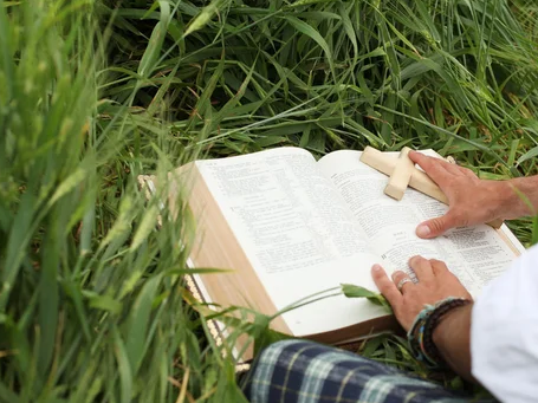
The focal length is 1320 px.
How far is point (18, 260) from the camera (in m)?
1.166
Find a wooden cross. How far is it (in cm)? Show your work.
Pixel: (406, 176)
Opposite edges: (363, 153), (498, 227)
Size in the image = √((498 − 363)² + (227 − 153)²) = 154 px
Real size ≈ 19.0 cm
Distance from the camera = focal length × real size / size in the image = 1320 × 19.0 / 154 = 162.9 cm
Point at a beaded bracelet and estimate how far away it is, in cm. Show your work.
Pixel: (427, 330)
Opposite edges: (417, 359), (446, 298)
Size in the image = √((446 − 417)² + (359 − 298)²) = 68 px
Real size ≈ 7.0 cm
Distance from the camera = focal length × real size / size in the image = 1320 × 7.0 / 68 = 135.9 cm
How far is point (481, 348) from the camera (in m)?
1.145
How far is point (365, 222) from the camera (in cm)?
155.6
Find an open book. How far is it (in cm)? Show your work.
Pixel: (318, 238)
Opposite edges: (195, 219), (510, 261)
Size in the image = √((510 − 195)² + (261 − 219)²) = 318 px
Real size ≈ 36.1 cm
Distance from the camera = focal length × real size / size in the image = 1320 × 36.1 / 318 = 149.8 cm
